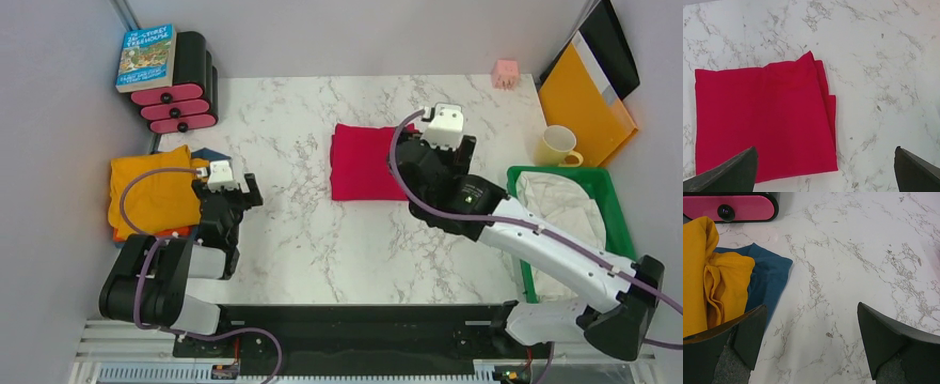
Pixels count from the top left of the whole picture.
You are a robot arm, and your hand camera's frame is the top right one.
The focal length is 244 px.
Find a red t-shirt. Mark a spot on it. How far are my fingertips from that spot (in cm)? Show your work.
Where the fingertips would meet: at (824, 155), depth ≈ 14.9 cm
Red t-shirt: at (764, 123), depth ≈ 41.2 cm
Ahead = object depth - fingertip depth = 41.2 - 14.9 = 26.3 cm
Right of the fingertips ≈ -10.5 cm
Down from the fingertips ≈ -1.6 cm
Total distance = √(ahead² + right² + down²) = √(26.3² + (-10.5)² + (-1.6)²) = 28.4 cm
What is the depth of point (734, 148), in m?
0.397
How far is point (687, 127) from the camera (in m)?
0.445
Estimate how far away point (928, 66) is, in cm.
49.8
